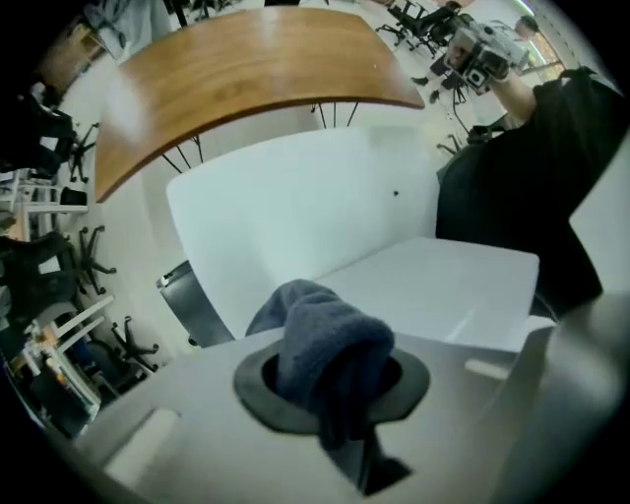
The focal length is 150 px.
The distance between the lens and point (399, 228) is 12 inches.
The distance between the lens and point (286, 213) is 9 inches.
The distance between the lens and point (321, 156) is 9 inches.
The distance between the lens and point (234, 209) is 8 inches.
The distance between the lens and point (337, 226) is 10 inches.
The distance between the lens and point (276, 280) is 10 inches.
